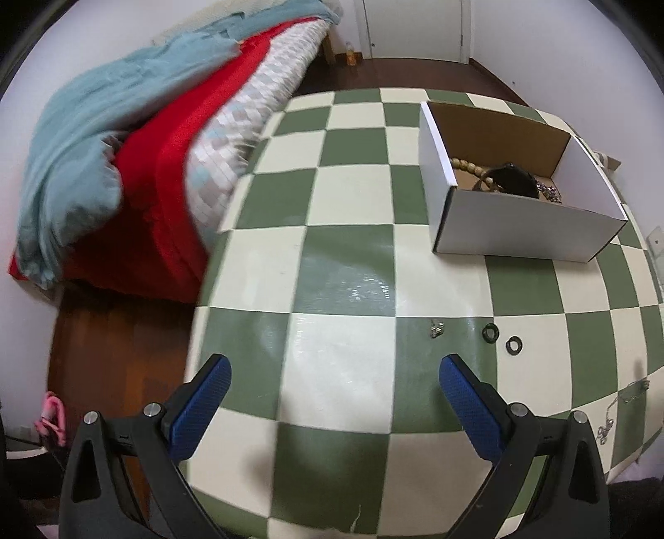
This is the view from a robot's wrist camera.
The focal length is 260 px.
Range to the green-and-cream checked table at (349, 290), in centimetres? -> 18.4 cm.
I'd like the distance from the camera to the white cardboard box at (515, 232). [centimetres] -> 14.6 cm.
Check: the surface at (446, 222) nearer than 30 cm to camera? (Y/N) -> Y.
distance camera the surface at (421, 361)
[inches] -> 6.1 in.
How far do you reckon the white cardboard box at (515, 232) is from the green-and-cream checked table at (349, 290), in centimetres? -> 13.1 cm.
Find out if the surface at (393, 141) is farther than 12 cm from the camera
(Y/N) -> Y.
